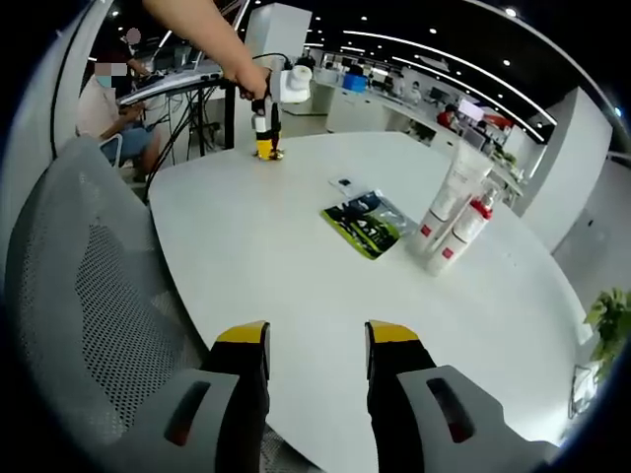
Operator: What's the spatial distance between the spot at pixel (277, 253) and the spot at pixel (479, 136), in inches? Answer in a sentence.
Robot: In the real scene, the spot at pixel (277, 253) and the spot at pixel (479, 136) are separated by 154 inches, point to point.
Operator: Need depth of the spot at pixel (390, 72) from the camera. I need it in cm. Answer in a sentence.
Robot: Seen from the camera, the spot at pixel (390, 72) lies at a depth of 406 centimetres.
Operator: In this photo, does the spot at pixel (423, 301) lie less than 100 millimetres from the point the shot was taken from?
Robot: no
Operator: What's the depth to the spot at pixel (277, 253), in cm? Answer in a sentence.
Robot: The spot at pixel (277, 253) appears at a camera distance of 26 centimetres.
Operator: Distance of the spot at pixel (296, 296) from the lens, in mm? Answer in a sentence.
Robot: The depth of the spot at pixel (296, 296) is 227 millimetres.
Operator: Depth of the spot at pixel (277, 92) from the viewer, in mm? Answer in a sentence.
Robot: The depth of the spot at pixel (277, 92) is 298 millimetres.
